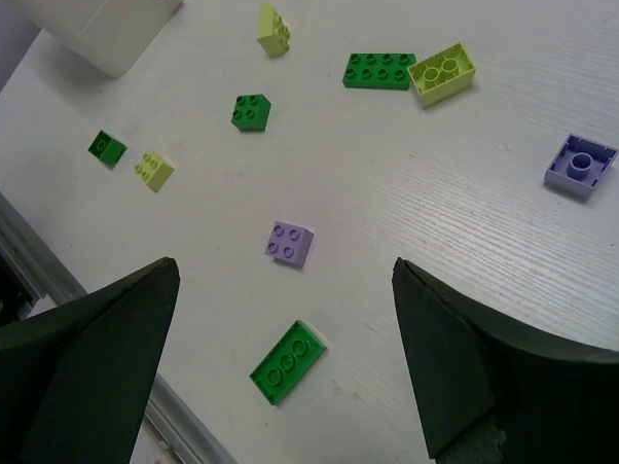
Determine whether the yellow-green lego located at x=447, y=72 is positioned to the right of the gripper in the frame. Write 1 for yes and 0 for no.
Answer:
1
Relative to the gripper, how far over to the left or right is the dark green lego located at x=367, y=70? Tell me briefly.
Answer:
About 6.6 centimeters right, I think.
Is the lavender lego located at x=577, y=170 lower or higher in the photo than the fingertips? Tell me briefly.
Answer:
The lavender lego located at x=577, y=170 is higher in the photo.
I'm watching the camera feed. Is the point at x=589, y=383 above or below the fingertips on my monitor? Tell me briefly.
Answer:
The point at x=589, y=383 appears below the fingertips in the photo.
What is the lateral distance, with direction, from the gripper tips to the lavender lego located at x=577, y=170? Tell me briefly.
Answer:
Looks like 19.1 centimeters right.
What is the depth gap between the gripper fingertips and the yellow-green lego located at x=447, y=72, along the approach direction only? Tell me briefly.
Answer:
Something like 22.5 centimeters.
